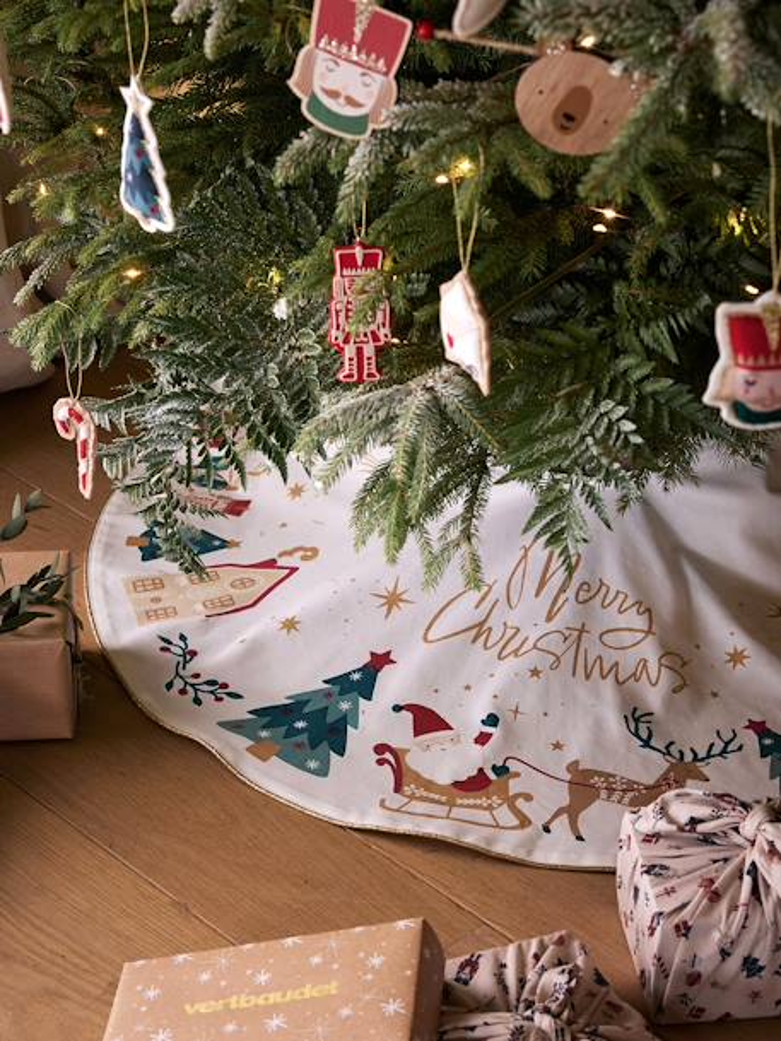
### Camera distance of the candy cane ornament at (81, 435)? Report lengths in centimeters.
191.9cm.

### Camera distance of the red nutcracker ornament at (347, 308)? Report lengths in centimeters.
170.0cm.

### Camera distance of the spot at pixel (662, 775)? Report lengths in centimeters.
187.3cm.

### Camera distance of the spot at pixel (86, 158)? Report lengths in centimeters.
184.5cm.

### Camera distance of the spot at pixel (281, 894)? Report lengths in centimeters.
180.6cm.

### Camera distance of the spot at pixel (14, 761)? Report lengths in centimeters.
192.4cm.

